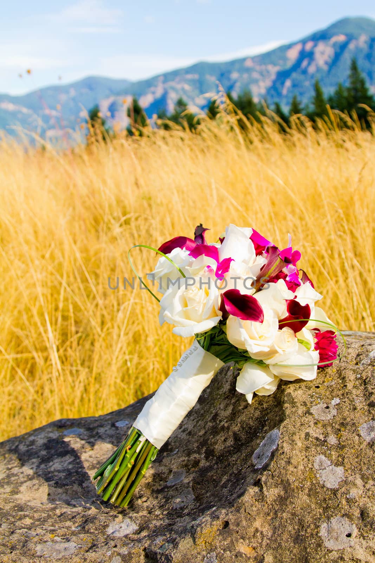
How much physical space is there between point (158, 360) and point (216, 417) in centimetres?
120

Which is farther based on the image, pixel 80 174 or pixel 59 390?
pixel 80 174

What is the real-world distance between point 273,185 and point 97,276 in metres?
1.85

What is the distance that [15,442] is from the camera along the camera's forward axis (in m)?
1.54

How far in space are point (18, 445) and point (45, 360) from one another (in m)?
1.46

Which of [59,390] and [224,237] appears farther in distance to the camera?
[59,390]

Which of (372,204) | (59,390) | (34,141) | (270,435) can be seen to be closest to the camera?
(270,435)

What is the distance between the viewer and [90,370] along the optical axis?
9.05ft

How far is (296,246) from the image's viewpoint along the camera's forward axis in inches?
108

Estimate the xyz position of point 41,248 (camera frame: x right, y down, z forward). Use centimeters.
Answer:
(-117, -26, 339)

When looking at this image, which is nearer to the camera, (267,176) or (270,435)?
(270,435)

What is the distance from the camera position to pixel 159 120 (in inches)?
205

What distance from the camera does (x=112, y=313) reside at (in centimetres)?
292

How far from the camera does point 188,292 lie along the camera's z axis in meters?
0.99

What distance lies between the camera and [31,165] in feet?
18.7

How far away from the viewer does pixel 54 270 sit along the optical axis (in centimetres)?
317

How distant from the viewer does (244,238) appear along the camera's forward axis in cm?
105

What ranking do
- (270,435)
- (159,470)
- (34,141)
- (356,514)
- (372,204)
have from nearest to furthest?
(356,514)
(270,435)
(159,470)
(372,204)
(34,141)

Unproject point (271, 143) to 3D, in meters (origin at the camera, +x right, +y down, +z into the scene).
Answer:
(1.07, -1.76, 5.37)

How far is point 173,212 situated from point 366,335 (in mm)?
1942

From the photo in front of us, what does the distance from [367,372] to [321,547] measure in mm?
428

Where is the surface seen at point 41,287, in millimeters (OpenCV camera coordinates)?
(-1032, 41, 2988)

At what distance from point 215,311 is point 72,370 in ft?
6.55
